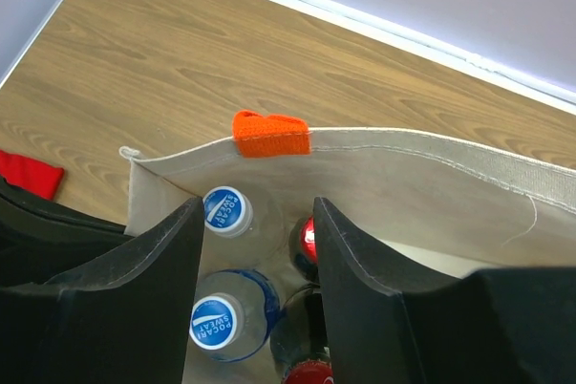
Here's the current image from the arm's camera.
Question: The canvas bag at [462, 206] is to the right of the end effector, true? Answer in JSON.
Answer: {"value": true}

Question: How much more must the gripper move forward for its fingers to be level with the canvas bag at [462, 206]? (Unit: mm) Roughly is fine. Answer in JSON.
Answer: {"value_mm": 53}

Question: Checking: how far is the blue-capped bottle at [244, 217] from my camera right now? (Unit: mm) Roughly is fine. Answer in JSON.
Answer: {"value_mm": 230}

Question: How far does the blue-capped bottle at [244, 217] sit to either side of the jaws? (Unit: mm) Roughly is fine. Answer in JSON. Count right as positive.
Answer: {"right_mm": -11}

